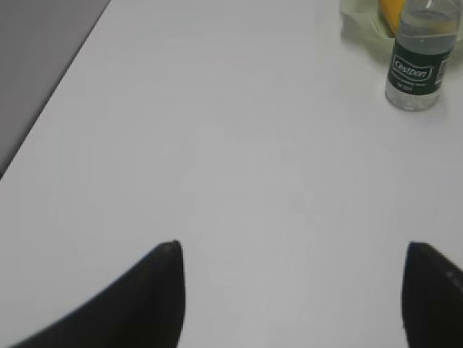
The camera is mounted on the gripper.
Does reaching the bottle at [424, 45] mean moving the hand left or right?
Right!

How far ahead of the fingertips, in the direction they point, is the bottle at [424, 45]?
Around 34.3 cm forward.

